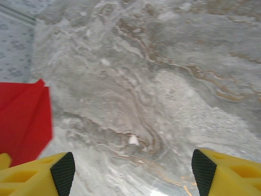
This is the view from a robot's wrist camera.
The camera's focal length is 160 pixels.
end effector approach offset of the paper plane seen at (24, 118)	147 mm
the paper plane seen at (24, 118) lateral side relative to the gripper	left
